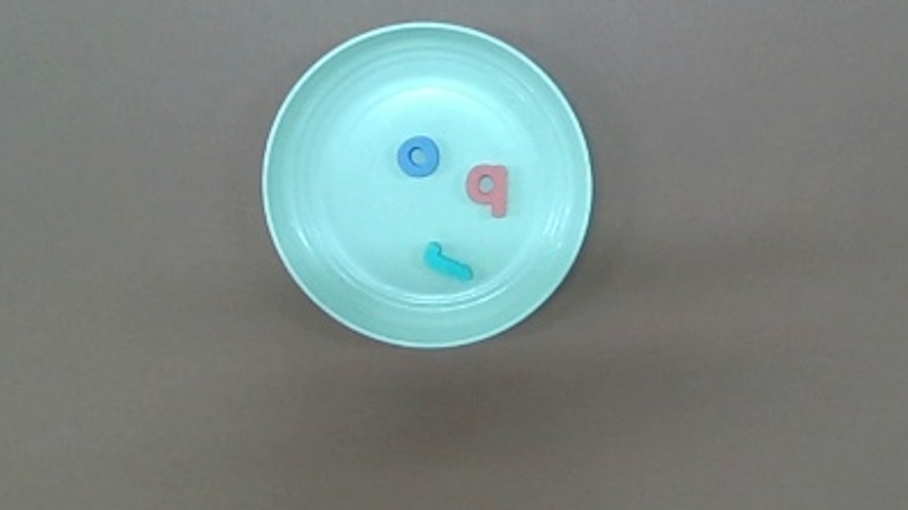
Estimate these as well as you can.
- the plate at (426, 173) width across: 19.7 cm
